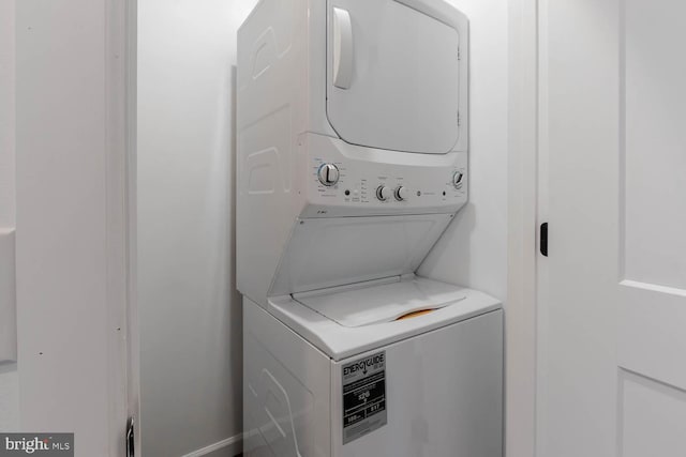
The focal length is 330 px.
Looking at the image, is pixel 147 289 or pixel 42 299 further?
pixel 147 289

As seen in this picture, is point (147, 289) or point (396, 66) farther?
point (147, 289)

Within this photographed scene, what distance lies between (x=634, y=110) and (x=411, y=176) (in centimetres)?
68

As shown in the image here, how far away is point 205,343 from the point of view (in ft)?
5.70

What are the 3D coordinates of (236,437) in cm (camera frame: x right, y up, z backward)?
(-60, -117, -183)

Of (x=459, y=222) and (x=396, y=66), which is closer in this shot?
(x=396, y=66)

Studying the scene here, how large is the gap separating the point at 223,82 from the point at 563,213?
5.51 feet

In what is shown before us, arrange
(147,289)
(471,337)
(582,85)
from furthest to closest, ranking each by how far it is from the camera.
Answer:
(147,289) → (471,337) → (582,85)

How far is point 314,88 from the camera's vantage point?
3.43 ft

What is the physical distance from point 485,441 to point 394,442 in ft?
1.77

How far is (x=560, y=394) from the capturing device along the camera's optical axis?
116 cm

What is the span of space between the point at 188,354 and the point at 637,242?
1.91m

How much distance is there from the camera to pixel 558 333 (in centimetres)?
116

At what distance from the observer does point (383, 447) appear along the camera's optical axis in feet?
3.22

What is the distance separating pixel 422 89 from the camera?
136cm

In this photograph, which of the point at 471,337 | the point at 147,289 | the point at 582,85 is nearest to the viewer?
the point at 582,85

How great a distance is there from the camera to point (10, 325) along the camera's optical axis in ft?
1.26

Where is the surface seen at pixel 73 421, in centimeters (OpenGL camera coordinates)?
(-34, -24, -41)

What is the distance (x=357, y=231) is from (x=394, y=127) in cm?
43

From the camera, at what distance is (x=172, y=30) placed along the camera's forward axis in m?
1.57

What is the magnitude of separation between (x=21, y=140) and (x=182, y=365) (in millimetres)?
1581

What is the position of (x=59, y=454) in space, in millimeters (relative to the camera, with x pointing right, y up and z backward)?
(-353, -281, -408)

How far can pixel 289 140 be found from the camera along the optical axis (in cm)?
115
